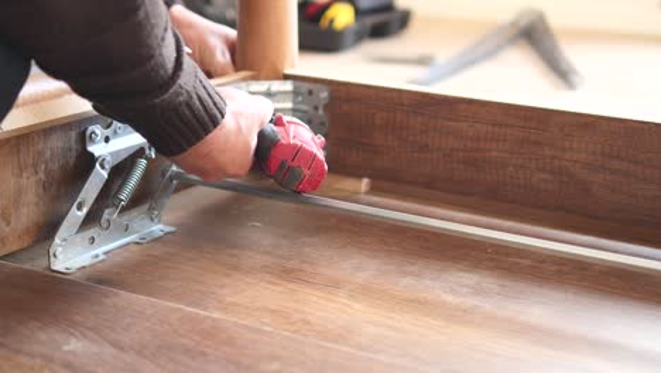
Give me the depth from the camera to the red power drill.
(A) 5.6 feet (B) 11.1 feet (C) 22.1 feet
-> A
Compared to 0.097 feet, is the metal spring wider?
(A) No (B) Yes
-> A
